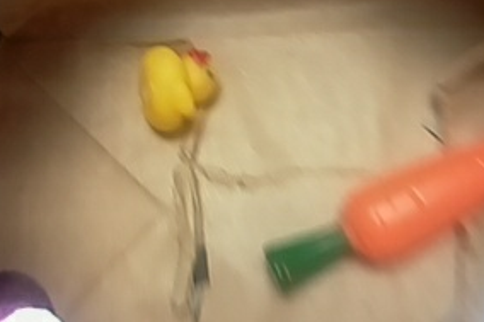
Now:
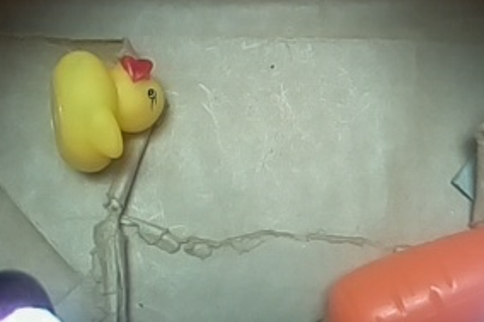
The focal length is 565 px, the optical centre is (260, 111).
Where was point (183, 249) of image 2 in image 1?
[236, 183]
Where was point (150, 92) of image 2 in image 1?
[210, 74]
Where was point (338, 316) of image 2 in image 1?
[348, 215]
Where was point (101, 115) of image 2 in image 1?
[182, 89]
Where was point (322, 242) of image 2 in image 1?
[334, 173]
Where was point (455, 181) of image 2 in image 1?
[426, 125]
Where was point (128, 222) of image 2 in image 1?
[197, 166]
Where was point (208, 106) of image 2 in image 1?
[247, 84]
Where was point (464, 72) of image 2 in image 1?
[427, 49]
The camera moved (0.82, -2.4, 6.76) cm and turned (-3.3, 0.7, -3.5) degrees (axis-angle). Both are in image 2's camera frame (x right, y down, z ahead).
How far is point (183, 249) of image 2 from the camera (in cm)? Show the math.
Same point in image 1: (236, 183)
Lens distortion: small
With the camera's turn undone = (236, 183) rotated by (3.3, -0.7, 3.5) degrees = (226, 148)
Parallax in y = 148 − 249 = -101 px
Pixels from centre = 148 − 111 = 37 px
Depth = (focal length × move down − pixels from centre × move ahead) ÷ parallax = (565 × (-2.4) − 37 × 6.76) ÷ (-101) = (-1356 − 250.12) ÷ (-101) = -1606.12 ÷ (-101) = 15.9 cm
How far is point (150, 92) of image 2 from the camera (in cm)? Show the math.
Same point in image 1: (210, 74)
Lens distortion: small
With the camera's turn undone = (210, 74) rotated by (3.3, -0.7, 3.5) degrees = (206, 38)
Parallax in x = 206 − 150 = 56 px
Pixels from centre = 206 − 260 = -54 px
Depth = (focal length × move right − pixels from centre × move ahead) ÷ parallax = (565 × 0.82 − (-54) × 6.76) ÷ 56 = (463.3 − (-365.04)) ÷ 56 = 828.34 ÷ 56 = 14.8 cm
